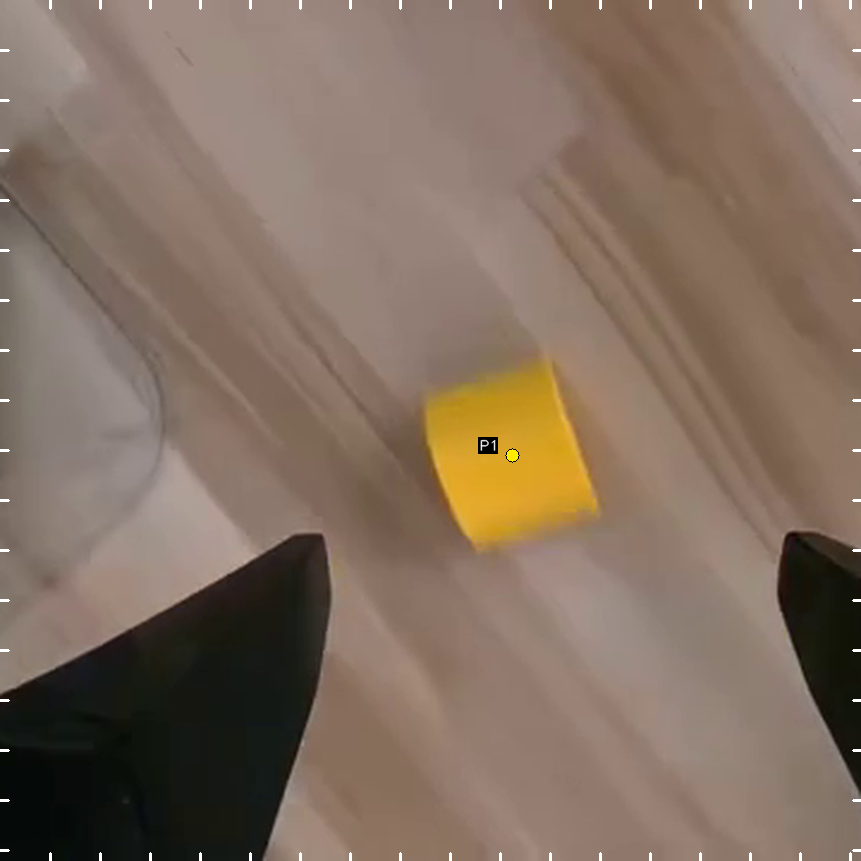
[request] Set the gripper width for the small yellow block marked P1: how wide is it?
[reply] About 1.2 inches.
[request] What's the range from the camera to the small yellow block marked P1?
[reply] About 6.5 inches.
